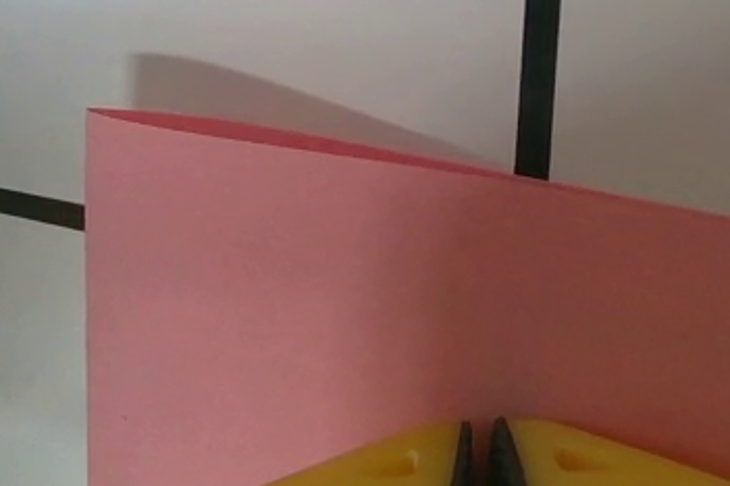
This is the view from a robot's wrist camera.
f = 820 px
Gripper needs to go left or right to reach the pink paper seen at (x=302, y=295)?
Left
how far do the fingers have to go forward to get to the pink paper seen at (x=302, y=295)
About 12 mm
